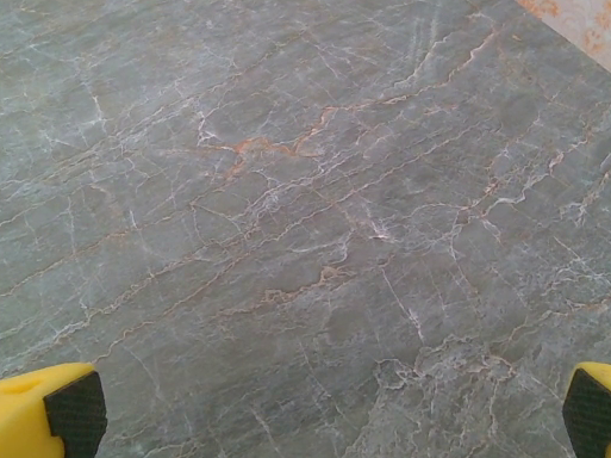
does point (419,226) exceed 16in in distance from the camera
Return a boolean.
false
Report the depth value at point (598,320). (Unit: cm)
That's 16.3cm.
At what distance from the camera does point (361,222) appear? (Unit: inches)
7.7in.
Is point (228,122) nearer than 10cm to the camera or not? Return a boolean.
false
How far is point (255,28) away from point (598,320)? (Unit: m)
Estimated: 0.249m.
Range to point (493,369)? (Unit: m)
It's roughly 0.155m from the lens.
